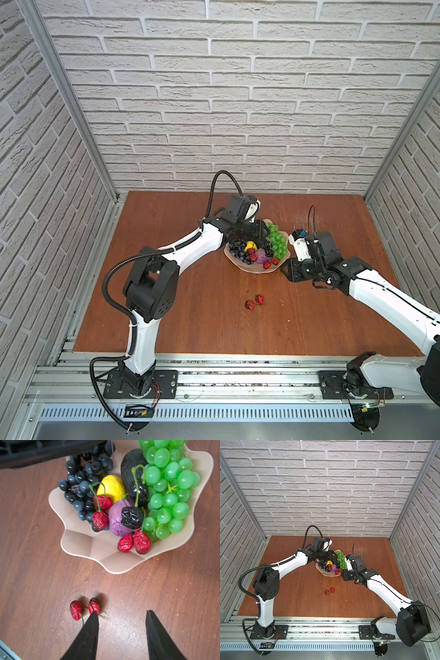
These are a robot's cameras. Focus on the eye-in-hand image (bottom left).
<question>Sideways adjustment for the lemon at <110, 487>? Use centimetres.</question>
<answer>left 1.8 cm</answer>
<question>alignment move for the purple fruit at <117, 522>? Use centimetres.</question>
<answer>left 0.7 cm; up 3.3 cm</answer>
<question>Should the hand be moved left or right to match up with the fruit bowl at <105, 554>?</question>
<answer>left</answer>
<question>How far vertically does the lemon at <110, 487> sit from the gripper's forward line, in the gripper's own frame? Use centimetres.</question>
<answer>up 7.8 cm</answer>
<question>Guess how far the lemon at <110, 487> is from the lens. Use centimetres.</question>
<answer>20.7 cm</answer>
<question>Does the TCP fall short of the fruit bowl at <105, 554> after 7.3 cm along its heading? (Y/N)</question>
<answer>Y</answer>
